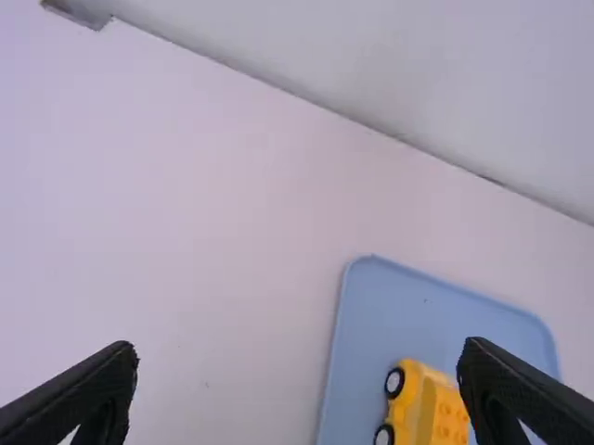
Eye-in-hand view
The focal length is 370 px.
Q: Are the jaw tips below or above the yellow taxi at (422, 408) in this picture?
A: Above.
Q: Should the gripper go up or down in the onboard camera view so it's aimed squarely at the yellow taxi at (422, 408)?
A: Down.
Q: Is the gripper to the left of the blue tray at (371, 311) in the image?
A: Yes.
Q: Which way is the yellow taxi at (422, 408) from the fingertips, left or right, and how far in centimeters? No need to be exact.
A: Right: 10 cm.
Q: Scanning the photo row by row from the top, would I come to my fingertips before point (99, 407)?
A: Yes.
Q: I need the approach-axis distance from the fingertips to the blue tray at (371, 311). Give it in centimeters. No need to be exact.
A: Approx. 22 cm.
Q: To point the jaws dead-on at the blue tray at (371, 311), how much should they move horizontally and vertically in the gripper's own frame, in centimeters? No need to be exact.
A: Right: 7 cm and down: 16 cm.
